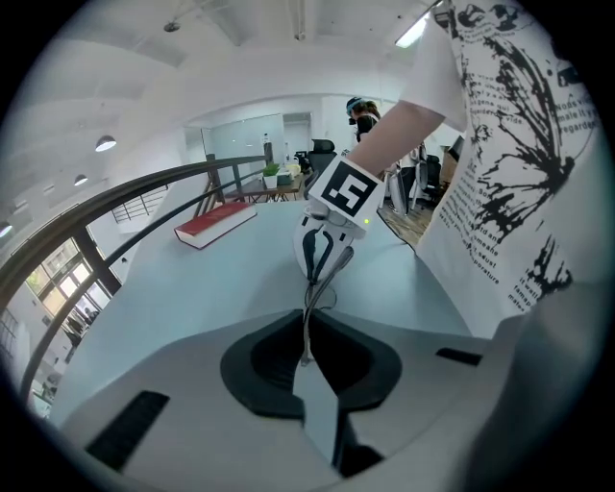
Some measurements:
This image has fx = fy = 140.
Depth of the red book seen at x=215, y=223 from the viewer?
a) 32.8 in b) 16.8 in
b
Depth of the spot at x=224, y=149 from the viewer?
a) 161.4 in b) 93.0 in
a
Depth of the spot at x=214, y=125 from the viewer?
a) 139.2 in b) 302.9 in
a
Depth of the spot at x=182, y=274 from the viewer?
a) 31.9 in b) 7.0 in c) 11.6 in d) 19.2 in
c
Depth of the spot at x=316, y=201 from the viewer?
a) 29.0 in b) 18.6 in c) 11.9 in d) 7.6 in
d
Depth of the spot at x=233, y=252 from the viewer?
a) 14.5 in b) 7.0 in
a
